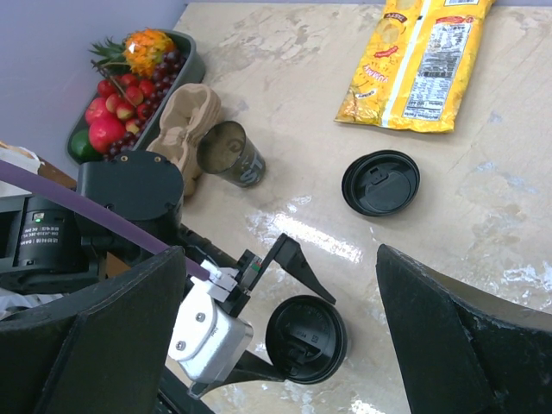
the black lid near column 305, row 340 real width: 9 centimeters
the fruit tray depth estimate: 69 centimeters
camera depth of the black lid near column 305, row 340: 35 centimeters
